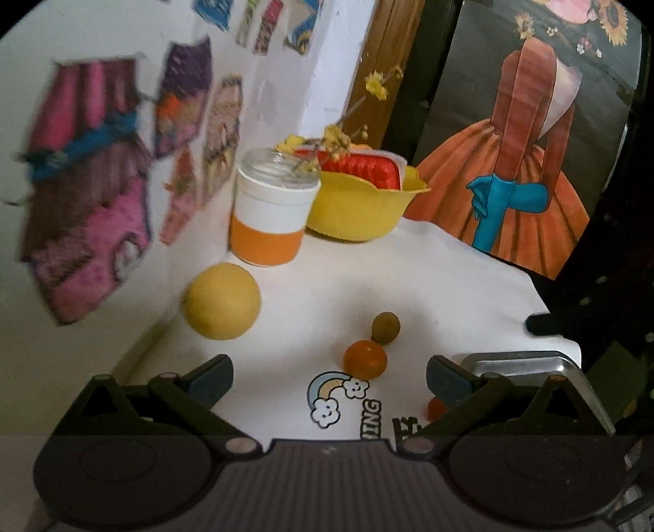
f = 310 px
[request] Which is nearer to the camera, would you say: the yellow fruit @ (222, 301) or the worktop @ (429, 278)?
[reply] The yellow fruit is nearer.
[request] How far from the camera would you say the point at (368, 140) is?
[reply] The depth is 49.6 cm.
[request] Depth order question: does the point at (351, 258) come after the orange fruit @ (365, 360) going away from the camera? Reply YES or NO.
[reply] YES
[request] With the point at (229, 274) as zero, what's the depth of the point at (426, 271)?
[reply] That's about 19.8 cm.
